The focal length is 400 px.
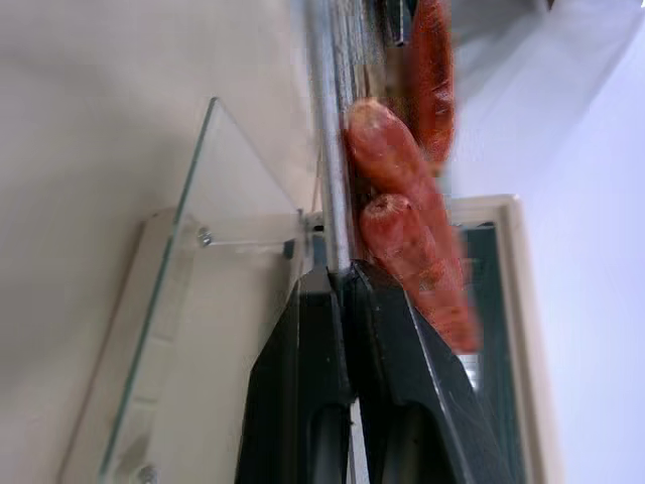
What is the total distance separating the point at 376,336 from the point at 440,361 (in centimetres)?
1.1

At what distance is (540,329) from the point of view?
9.51 inches

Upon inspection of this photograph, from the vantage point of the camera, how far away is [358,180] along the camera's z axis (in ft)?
0.322

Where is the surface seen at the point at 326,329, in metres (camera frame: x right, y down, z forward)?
(0.001, 0.015, 0.067)

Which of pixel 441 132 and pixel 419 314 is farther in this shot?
pixel 441 132

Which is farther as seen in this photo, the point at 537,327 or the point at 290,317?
the point at 537,327

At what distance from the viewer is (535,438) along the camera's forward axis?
0.717 ft

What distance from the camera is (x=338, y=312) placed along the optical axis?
0.071m

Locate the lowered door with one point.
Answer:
(191, 304)

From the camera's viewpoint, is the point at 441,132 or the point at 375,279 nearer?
the point at 375,279

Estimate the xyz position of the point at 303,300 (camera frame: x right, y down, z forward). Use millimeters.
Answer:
(-2, 11, 74)

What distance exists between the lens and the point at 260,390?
61 millimetres

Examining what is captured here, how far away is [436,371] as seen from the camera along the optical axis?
61 millimetres

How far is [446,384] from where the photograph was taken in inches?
2.35

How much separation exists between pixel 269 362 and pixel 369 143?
0.180ft

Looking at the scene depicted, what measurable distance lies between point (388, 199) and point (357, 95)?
3.2cm

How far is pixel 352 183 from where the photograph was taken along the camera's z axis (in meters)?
0.096

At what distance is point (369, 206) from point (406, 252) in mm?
17
